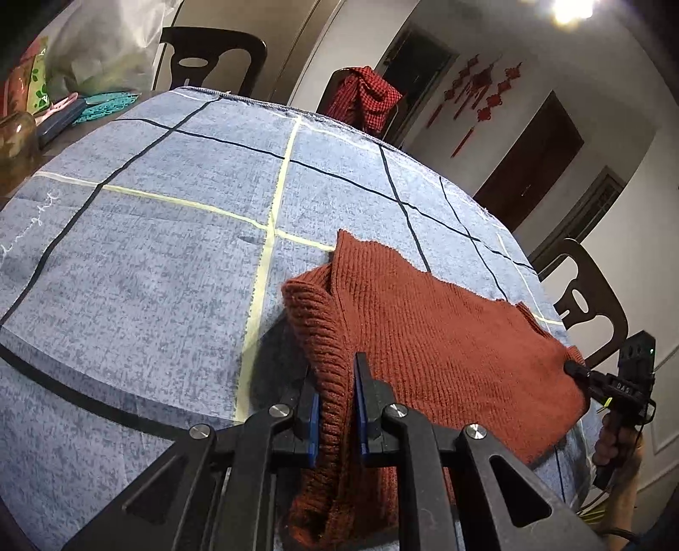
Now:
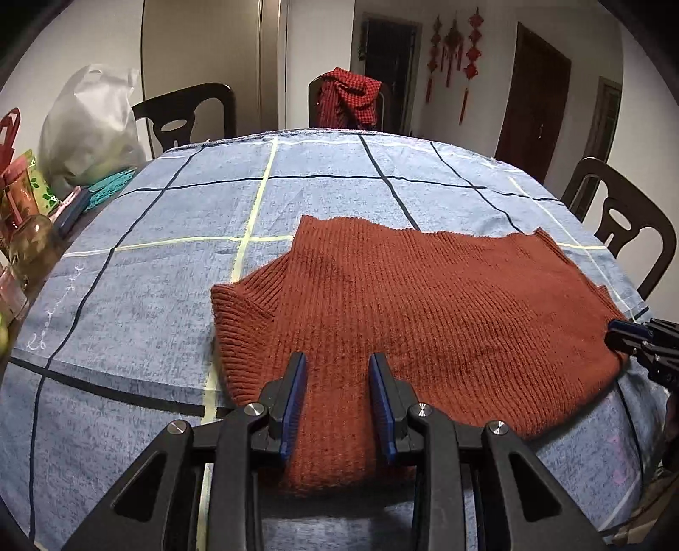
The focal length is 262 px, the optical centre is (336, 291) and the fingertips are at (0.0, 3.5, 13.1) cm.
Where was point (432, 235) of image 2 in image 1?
[446, 284]
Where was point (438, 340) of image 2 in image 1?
[458, 393]
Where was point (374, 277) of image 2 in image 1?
[406, 320]
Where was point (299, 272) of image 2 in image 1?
[345, 295]
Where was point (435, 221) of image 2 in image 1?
[443, 266]
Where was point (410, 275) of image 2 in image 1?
[432, 325]
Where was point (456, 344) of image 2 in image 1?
[469, 399]
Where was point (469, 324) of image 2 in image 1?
[477, 382]
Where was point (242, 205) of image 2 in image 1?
[263, 183]
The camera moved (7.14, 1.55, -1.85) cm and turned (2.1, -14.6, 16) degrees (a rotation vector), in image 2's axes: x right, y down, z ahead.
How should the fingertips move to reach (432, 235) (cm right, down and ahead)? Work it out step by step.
Match in image 1: (446, 284)
Lens distortion: small
With the camera's turn undone = (446, 284) rotated by (-2.1, 14.6, -16) degrees = (528, 248)
Shift in x = 528 - 432 = 96 px
Pixels from centre = 528 - 336 = 192 px
Depth = (focal length * move right - pixels from centre * move ahead) / shift = (262 * 7.14 - 192 * (-1.85)) / 96 = (1870.68 - (-355.2)) / 96 = 2225.88 / 96 = 23.2 cm
Right of the camera ≈ 9.1 cm
Down from the camera ≈ -5.3 cm
Offset = (right, down, depth) - fingertips = (9.1, -5.3, 23.2) - (0.0, 3.5, 13.1) = (9.1, -8.8, 10.1) cm
Would closing now pinch that exact spot? no
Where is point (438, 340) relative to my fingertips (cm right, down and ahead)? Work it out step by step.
Match in image 1: (458, 393)
Lens distortion: too large to triangulate
Estimated depth ≈ 13.8 cm
Right of the camera ≈ 5.7 cm
Down from the camera ≈ 2.7 cm
Offset = (right, down, depth) - fingertips = (5.7, 2.7, 13.8) - (0.0, 3.5, 13.1) = (5.7, -0.8, 0.7) cm
Would closing now pinch that exact spot? no
